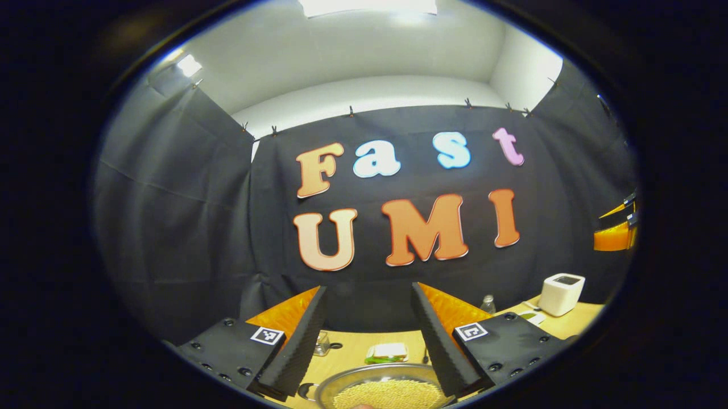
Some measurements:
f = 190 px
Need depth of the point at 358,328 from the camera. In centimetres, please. Looks like 67.8cm.
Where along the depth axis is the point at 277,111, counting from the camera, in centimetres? That's 152.3cm.
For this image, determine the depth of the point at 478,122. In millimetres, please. It's roughly 731mm from the lens.
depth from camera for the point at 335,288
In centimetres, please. About 72.9cm from the camera.
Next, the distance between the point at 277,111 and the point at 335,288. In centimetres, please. They're about 192.3cm apart.
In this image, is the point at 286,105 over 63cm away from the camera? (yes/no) Yes.
